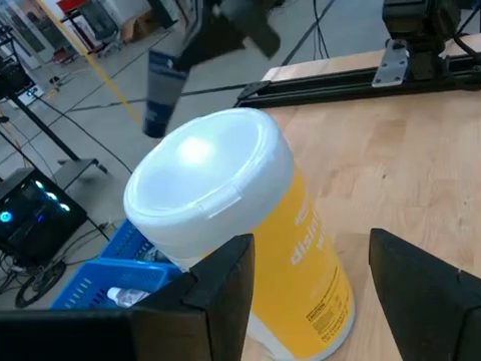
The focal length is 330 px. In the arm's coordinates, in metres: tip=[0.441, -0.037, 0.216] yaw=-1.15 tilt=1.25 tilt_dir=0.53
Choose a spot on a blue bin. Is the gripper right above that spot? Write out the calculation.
Blue bin: at (102, 274)
Spot straight below the gripper: below the picture
Offset right in the picture: about -0.314 m
Offset up in the picture: about 0.178 m
Picture right, in the arm's axes = (cos(yaw), sin(yaw)) = (cos(-1.15), sin(-1.15)) = (0.408, -0.913)
Picture up, in the arm's axes = (-sin(yaw), cos(yaw)) = (0.913, 0.408)
Move = offset right * picture right + offset up * picture up = -0.314 * (0.408, -0.913) + 0.178 * (0.913, 0.408) = (0.034, 0.359) m
New position = tip + move = (0.441, -0.037) + (0.034, 0.359) = (0.475, 0.322) m
Length of the move = sqrt(0.034^2 + 0.359^2) = 0.361 m
Lined up (within 0.02 m)? 0.361 >= 0.02, so no
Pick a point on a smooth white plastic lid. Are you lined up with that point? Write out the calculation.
Smooth white plastic lid: at (209, 182)
Spot straight below the gripper: below the picture
Offset right in the picture: about -0.053 m
Offset up in the picture: about 0.062 m
Picture right, in the arm's axes = (cos(yaw), sin(yaw)) = (cos(-1.15), sin(-1.15)) = (0.408, -0.913)
Picture up, in the arm's axes = (-sin(yaw), cos(yaw)) = (0.913, 0.408)
Move = offset right * picture right + offset up * picture up = -0.053 * (0.408, -0.913) + 0.062 * (0.913, 0.408) = (0.035, 0.074) m
New position = tip + move = (0.441, -0.037) + (0.035, 0.074) = (0.476, 0.037) m
Length of the move = sqrt(0.035^2 + 0.074^2) = 0.082 m
Lined up (within 0.02 m)? 0.082 >= 0.02, so no
